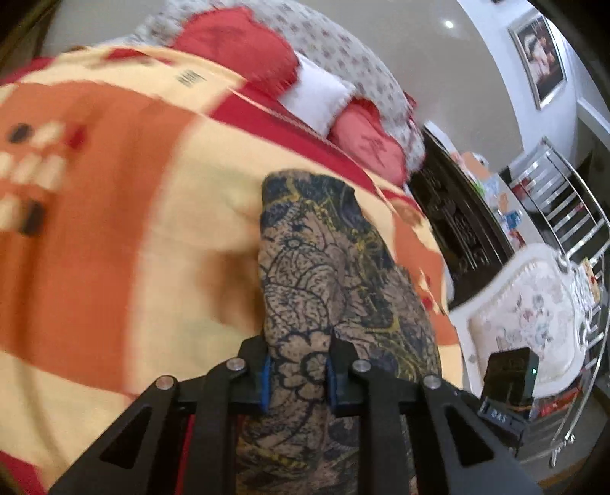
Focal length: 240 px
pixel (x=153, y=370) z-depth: 11.0 centimetres
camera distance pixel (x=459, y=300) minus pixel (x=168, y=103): 70.1 centimetres
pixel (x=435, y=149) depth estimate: 105.8 centimetres
